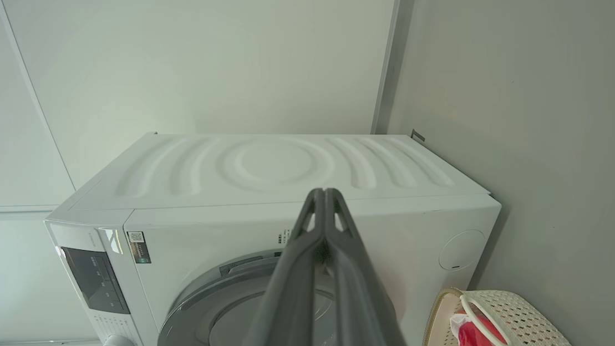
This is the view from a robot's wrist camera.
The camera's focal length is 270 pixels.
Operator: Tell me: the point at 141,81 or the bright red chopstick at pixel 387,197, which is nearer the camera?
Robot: Not visible.
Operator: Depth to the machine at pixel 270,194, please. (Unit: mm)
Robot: Roughly 556 millimetres.
